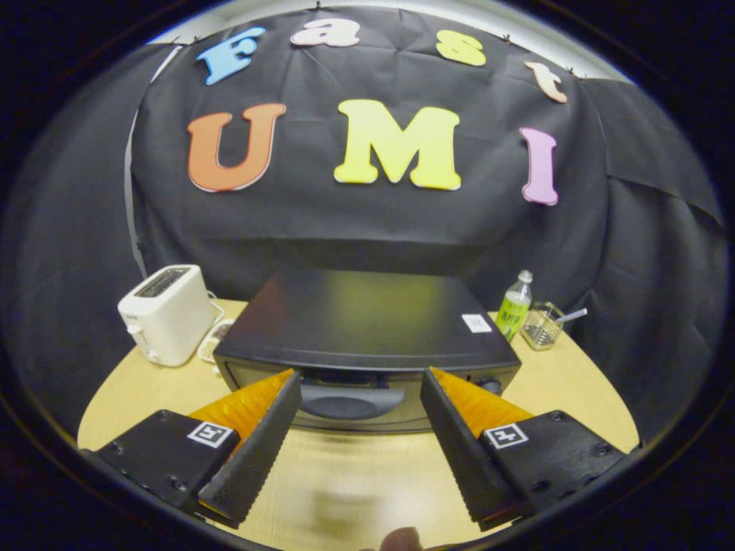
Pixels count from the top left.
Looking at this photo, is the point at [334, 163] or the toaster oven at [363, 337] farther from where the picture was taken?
The point at [334, 163].

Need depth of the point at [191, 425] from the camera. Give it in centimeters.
About 5.9 centimeters.

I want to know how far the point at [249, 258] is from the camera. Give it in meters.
About 0.688 meters.

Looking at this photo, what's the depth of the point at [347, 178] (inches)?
About 25.0 inches.

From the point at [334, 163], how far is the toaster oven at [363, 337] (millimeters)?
About 577 millimeters.

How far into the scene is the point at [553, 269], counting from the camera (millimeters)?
About 731 millimeters.

